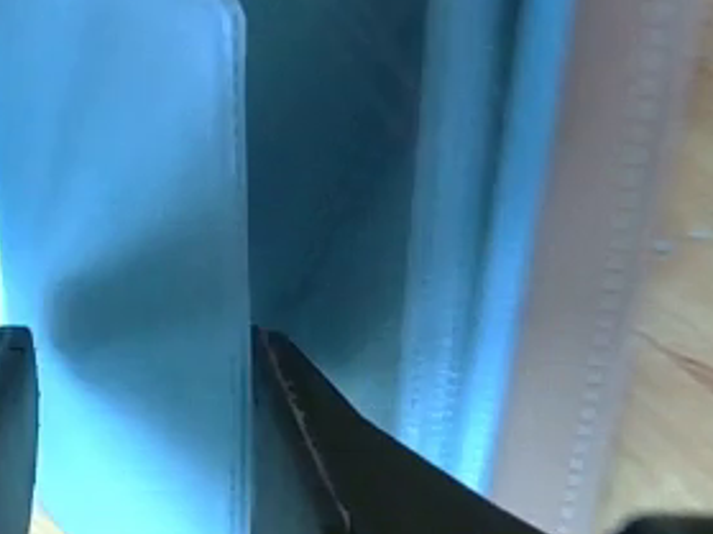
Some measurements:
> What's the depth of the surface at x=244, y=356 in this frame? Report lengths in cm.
13.7
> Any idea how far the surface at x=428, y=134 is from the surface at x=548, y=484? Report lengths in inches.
2.5
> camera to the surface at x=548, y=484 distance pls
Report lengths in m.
0.174
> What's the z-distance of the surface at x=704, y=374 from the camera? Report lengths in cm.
15.9
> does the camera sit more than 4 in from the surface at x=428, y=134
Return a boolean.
true
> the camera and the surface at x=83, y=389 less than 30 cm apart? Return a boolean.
true
